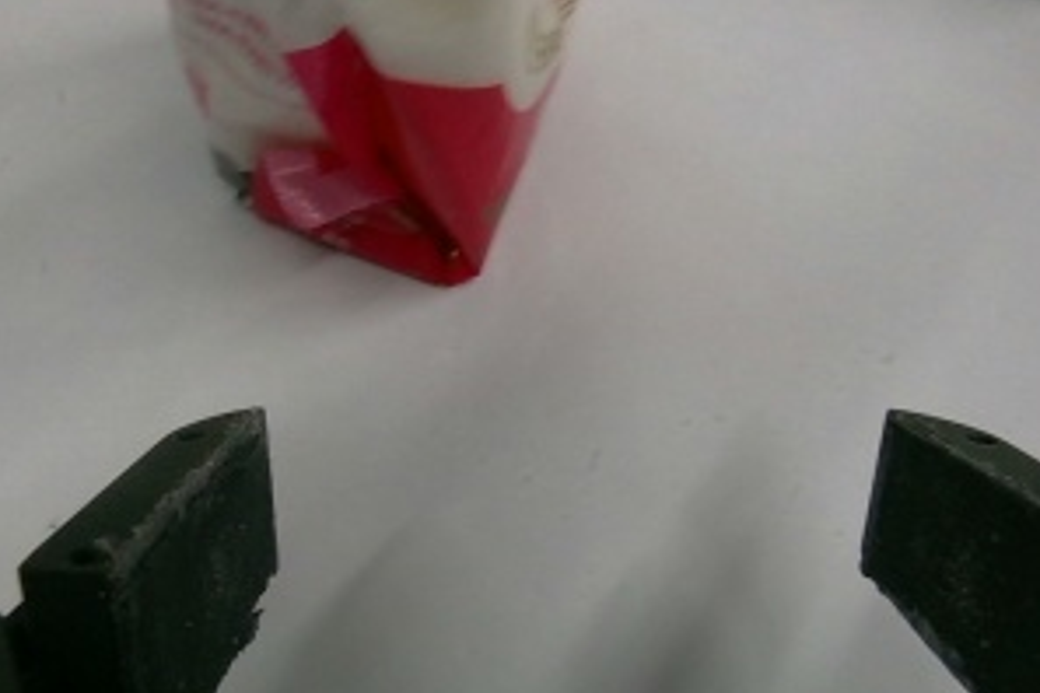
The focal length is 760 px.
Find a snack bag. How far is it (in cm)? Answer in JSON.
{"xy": [372, 82], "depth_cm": 10.3}
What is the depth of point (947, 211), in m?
0.18
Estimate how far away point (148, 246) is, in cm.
15.2
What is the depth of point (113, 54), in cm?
18.5
